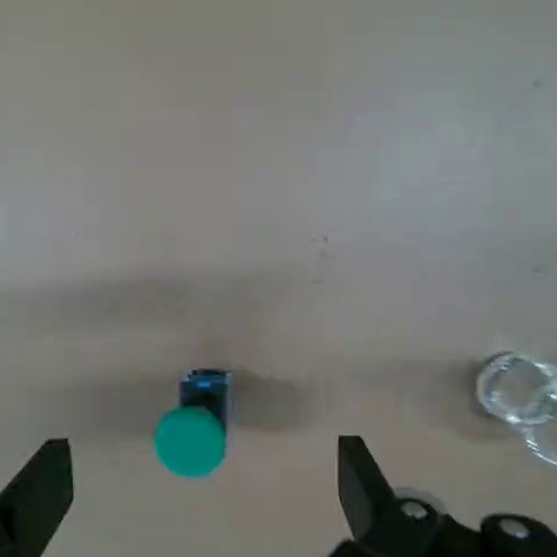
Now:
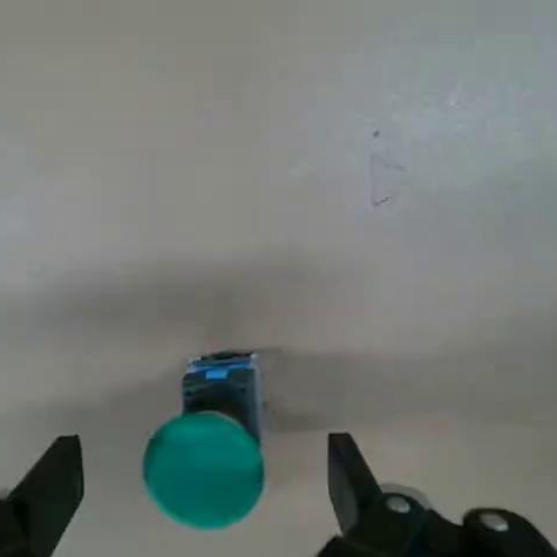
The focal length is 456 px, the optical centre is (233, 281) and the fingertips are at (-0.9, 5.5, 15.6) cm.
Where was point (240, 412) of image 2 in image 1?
[218, 410]
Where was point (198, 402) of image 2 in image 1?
[190, 400]
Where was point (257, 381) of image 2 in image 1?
[228, 392]
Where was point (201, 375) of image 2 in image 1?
[193, 384]
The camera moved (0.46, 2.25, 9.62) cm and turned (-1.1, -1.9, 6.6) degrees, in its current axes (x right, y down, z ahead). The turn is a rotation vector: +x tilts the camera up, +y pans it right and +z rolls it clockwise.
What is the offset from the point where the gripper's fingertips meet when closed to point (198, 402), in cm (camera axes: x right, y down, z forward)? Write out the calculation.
Same point in image 1: (190, 400)
Lens distortion: small
Without the rotation = (190, 400) rotated by (1.1, 1.9, -6.6) degrees = (219, 394)
Disparity in x = 219 − 198 = 21 px
Pixels from centre = 219 − 233 = -14 px
Depth = (focal length × move right − pixels from centre × move ahead) ÷ disparity = (456 × 0.46 − (-14) × 9.62) ÷ 21 = (209.76 − (-134.68)) ÷ 21 = 344.44 ÷ 21 = 16.4 cm
Right of the camera = (x − centre x) × depth ÷ focal length = (198 − 233) × 16.4 ÷ 456 = -1.3 cm
Down from the camera = (y − centre y) × depth ÷ focal length = (402 − 281) × 16.4 ÷ 456 = 4.4 cm
From the fingertips = (right, down, depth) − fingertips = (-1.3, 4.4, 16.4) − (-0.9, 5.5, 15.6) = (-0.4, -1.1, 0.8) cm
Between the fingers? maybe
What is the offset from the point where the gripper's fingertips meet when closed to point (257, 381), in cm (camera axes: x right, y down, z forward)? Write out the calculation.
Same point in image 1: (228, 392)
Lens distortion: small
Without the rotation = (228, 392) rotated by (1.1, 1.9, -6.6) degrees = (255, 382)
Disparity in x = 255 − 257 = -2 px, too small to triangulate
Depth ≈ 20.1 cm
Right of the camera = (x − centre x) × depth ÷ focal length = (257 − 233) × 20.1 ÷ 456 = 1.1 cm
Down from the camera = (y − centre y) × depth ÷ focal length = (381 − 281) × 20.1 ÷ 456 = 4.4 cm
From the fingertips = (right, down, depth) − fingertips = (1.1, 4.4, 20.1) − (-0.9, 5.5, 15.6) = (2.0, -1.1, 4.5) cm
Between the fingers? no
